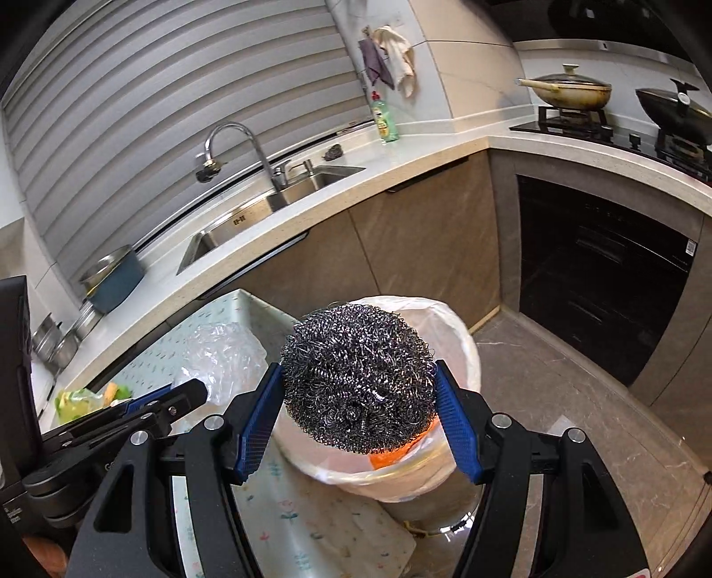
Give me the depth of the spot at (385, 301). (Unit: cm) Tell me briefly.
The spot at (385, 301) sits 37.3 cm from the camera.

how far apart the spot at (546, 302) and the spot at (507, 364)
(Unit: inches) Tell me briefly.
As the crow flies, the spot at (546, 302) to the spot at (507, 364) is 11.2 in.

